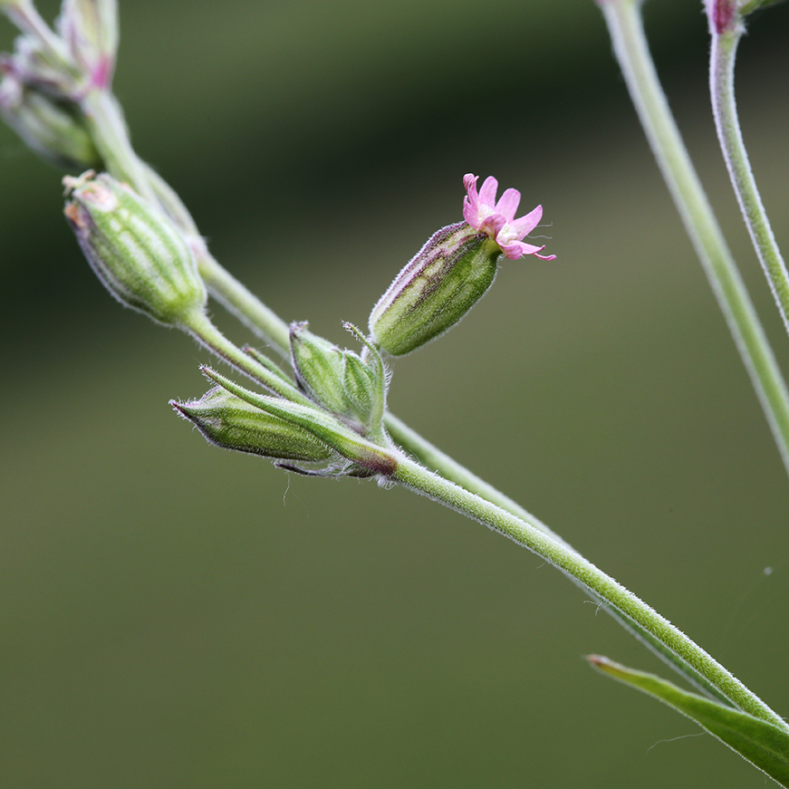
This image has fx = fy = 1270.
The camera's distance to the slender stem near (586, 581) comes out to 6.8 cm.
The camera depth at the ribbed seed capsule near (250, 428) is 7.2 cm.
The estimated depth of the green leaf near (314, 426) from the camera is 7.1 cm.
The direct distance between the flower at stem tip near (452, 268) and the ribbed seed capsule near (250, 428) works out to 1.7 cm.
